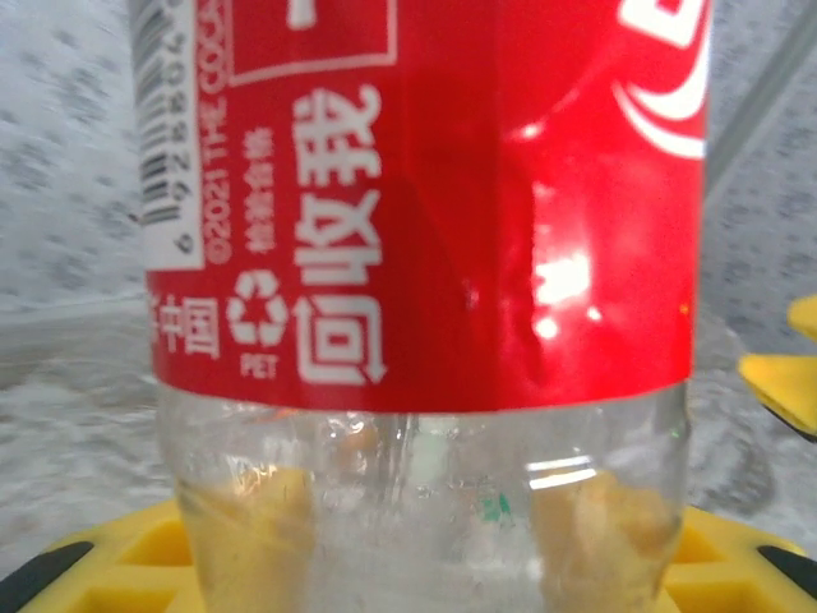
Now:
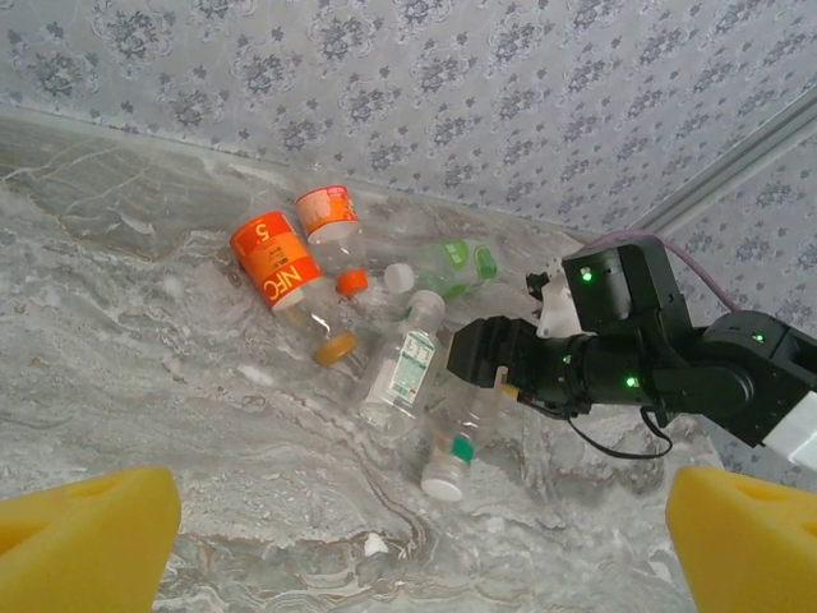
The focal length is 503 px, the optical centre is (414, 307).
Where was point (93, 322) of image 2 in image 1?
[125, 481]
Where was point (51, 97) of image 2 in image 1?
[71, 292]
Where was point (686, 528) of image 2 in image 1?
on the gripper
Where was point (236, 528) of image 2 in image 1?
out of view
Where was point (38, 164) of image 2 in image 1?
[66, 352]
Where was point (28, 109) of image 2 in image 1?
[55, 308]
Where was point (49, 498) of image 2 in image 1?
on the gripper
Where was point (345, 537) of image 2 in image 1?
out of view
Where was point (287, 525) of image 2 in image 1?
out of view
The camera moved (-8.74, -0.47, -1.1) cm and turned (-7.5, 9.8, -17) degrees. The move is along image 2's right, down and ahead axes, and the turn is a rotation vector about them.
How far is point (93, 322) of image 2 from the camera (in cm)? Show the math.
Match in image 1: (125, 481)
Lens distortion: small
With the camera's turn undone = (125, 481) rotated by (7.5, -9.8, 17) degrees = (-27, 315)
Parallax in x = -27 - 93 = -120 px
Pixels from centre = -27 - 414 = -441 px
Depth = (focal length * move right - pixels from centre * move ahead) / parallax = (503 * (-8.74) - (-441) * (-1.1)) / (-120) = (-4396.22 - 485.1) / (-120) = -4881.32 / (-120) = 40.7 cm
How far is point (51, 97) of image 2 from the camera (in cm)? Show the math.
Match in image 1: (71, 292)
Lens distortion: small
With the camera's turn undone = (71, 292) rotated by (7.5, -9.8, 17) degrees = (-50, 86)
Parallax in x = -50 - 51 = -101 px
Pixels from centre = -50 - 414 = -464 px
Depth = (focal length * move right - pixels from centre * move ahead) / parallax = (503 * (-8.74) - (-464) * (-1.1)) / (-101) = (-4396.22 - 510.4) / (-101) = -4906.62 / (-101) = 48.6 cm
